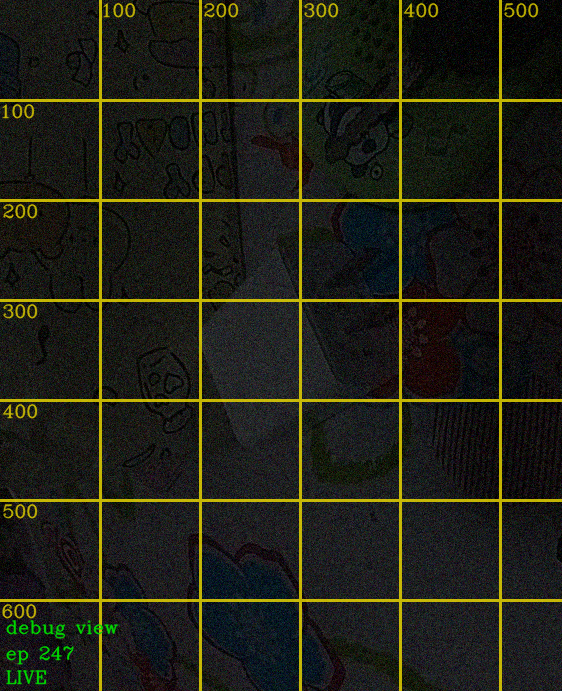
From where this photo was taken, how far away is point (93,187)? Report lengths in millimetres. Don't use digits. one hundred forty-four millimetres
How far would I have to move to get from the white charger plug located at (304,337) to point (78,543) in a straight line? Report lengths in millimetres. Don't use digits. two hundred ninety-eight millimetres
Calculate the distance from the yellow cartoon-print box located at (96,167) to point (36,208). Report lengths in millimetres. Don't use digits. twenty-two millimetres
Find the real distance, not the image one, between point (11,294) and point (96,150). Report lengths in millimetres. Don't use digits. forty-seven millimetres
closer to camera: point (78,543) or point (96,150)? point (96,150)
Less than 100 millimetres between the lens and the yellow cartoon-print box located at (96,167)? nope
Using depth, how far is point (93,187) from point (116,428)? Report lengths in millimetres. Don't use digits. sixty-three millimetres
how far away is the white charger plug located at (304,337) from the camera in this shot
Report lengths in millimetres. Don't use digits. one hundred thirty-four millimetres
